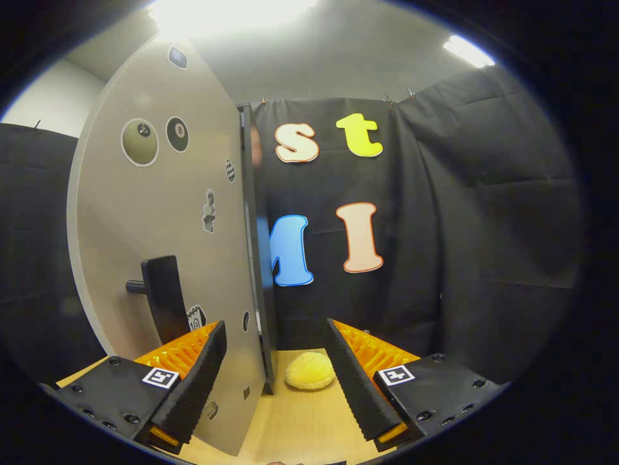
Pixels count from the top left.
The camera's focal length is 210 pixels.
Please report the distance between the lens and the yellow fluffy shoe located at x=311, y=371.
about 20.3 inches
Please report the distance between the lens and the spot at x=370, y=199.
about 32.5 inches
Please report the distance between the lens and the spot at x=303, y=86.
about 34.0 inches
Please report the distance between the lens and the spot at x=278, y=131.
about 32.6 inches
